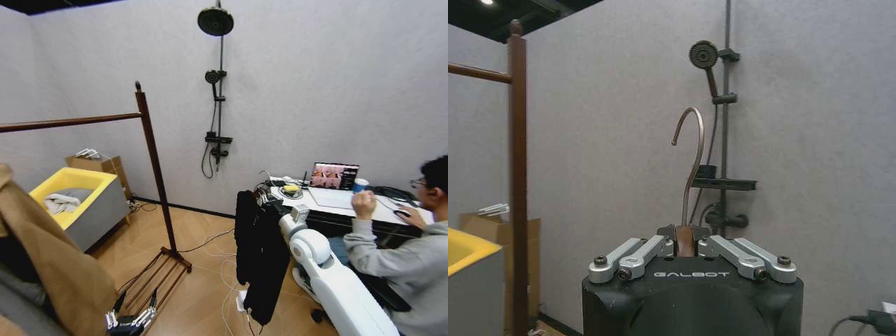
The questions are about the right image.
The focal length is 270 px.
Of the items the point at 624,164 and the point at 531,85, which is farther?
the point at 531,85

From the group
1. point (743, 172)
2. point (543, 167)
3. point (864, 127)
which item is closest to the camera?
point (864, 127)

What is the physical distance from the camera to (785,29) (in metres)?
1.11

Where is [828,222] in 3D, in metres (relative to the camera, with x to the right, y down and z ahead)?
(0.599, 0.198, 1.033)

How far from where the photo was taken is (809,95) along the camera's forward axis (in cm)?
106.3

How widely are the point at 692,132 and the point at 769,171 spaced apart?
1.307 feet

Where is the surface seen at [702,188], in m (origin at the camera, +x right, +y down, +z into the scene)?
(0.154, 0.087, 1.283)

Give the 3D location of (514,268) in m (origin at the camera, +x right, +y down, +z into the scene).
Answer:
(-0.378, 0.239, 0.665)

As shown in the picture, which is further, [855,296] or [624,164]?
[624,164]

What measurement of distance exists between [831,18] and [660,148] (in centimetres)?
89.2

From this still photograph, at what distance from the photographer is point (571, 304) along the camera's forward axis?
5.923 ft

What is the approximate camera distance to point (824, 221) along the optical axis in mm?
1038

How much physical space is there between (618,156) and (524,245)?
36.44 inches

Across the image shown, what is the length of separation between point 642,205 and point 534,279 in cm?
121.0

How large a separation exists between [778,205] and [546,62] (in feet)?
6.15

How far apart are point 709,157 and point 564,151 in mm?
1095

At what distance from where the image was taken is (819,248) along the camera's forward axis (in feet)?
3.43

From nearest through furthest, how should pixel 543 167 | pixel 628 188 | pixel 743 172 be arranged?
pixel 743 172 < pixel 628 188 < pixel 543 167

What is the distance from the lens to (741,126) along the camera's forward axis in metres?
1.20

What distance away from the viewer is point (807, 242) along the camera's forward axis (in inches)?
42.05

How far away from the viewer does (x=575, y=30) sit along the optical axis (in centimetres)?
183.3

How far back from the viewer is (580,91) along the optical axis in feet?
5.86

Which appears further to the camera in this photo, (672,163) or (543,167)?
(543,167)
